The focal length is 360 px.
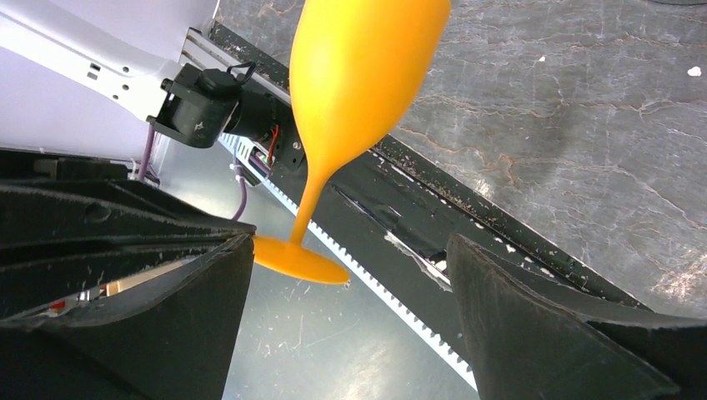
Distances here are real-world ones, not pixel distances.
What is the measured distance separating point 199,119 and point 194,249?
0.852ft

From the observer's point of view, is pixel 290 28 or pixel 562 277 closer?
pixel 562 277

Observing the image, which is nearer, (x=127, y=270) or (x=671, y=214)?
(x=127, y=270)

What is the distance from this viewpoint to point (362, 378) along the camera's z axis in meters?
0.401

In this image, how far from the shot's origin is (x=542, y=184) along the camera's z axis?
29.9cm

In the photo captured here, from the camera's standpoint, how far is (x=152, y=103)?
38.3 cm

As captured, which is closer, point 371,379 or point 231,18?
point 371,379

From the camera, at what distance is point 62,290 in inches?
5.77

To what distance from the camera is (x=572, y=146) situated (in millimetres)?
286

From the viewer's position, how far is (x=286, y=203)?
487 millimetres

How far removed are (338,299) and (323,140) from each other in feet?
0.896

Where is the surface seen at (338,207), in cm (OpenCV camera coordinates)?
(-1.6, 0.7, 43.0)

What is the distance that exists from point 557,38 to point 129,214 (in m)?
0.332

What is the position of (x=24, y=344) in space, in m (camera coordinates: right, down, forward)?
(-0.043, 0.019, 0.047)

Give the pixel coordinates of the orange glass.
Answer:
(358, 75)

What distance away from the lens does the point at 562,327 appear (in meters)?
0.068

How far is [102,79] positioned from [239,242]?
13.39 inches

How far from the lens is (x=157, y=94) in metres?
0.379
